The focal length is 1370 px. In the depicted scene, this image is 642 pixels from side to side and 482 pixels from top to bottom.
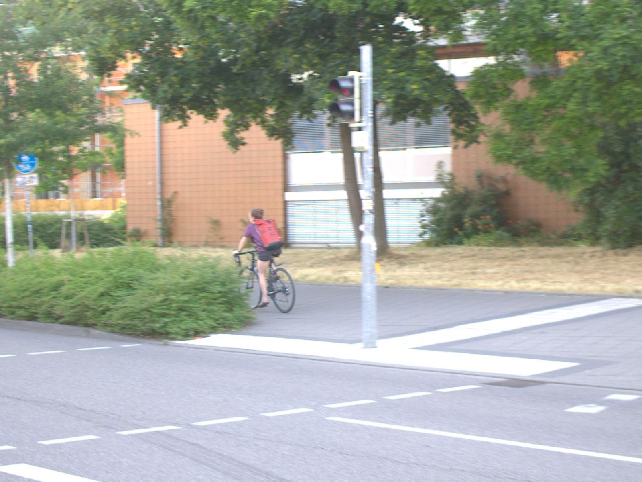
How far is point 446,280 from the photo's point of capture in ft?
77.9

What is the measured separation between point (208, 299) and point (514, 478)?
1049 cm

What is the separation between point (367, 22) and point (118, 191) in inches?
2087

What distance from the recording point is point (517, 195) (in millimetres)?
38548

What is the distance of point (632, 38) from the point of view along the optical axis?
67.3ft

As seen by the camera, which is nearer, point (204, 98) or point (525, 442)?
point (525, 442)

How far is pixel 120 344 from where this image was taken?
17.6 meters

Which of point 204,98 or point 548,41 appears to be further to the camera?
point 204,98

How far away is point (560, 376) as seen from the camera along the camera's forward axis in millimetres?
13418

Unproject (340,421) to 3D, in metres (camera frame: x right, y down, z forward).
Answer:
(0.15, 1.40, 10.73)

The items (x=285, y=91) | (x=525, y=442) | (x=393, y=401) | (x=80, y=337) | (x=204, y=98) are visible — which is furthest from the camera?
(x=204, y=98)

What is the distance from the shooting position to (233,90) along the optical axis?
98.9ft

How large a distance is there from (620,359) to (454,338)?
2.84 meters

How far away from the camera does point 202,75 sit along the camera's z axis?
92.1ft

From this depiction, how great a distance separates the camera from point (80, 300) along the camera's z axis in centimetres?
1922

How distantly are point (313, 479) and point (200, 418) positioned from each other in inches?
109

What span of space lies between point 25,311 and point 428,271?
7741 mm

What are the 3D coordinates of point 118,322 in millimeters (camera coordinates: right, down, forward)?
(-2792, 1111, 18935)

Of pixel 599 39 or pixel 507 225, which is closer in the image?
pixel 599 39

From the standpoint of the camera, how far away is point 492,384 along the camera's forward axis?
13266 millimetres

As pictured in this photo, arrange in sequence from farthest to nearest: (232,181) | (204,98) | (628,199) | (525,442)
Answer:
(232,181)
(628,199)
(204,98)
(525,442)

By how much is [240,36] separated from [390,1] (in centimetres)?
467

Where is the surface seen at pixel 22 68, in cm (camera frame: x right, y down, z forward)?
(-477, -274, 2193)
